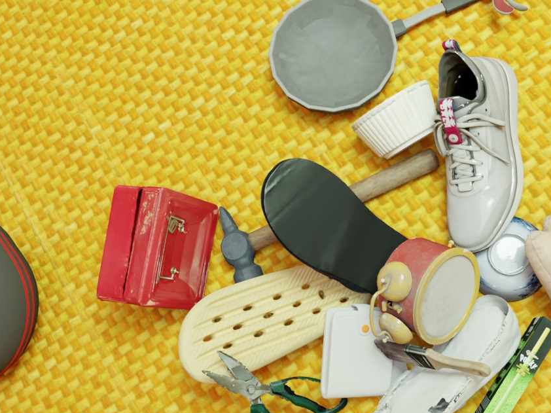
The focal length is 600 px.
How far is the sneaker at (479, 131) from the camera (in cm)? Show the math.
Opposite edges: (456, 41), (471, 251)
Physical size parallel to the image plane: about 26.1 cm
Size in pixels = sqrt((471 - 456)^2 + (251 - 41)^2) = 211 px
Distance = focal length * physical size / size in pixels = 600 * 26.1 / 211 = 74.2 cm
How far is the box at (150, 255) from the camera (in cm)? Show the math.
Opposite edges: (167, 188), (146, 306)
Physical size parallel to the image plane: about 16.2 cm
Size in pixels = sqrt((167 - 146)^2 + (306 - 188)^2) = 120 px
Distance = focal length * physical size / size in pixels = 600 * 16.2 / 120 = 81.0 cm
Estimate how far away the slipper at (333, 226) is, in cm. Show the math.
Opposite edges: (267, 175), (379, 271)
Physical size parallel to the image plane: about 18.6 cm
Size in pixels = sqrt((379 - 267)^2 + (271 - 175)^2) = 148 px
Distance = focal length * physical size / size in pixels = 600 * 18.6 / 148 = 75.4 cm
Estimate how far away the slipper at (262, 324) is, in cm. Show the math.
Opposite edges: (183, 368), (368, 294)
Physical size parallel to the image plane: about 26.3 cm
Size in pixels = sqrt((368 - 183)^2 + (368 - 294)^2) = 199 px
Distance = focal length * physical size / size in pixels = 600 * 26.3 / 199 = 79.3 cm
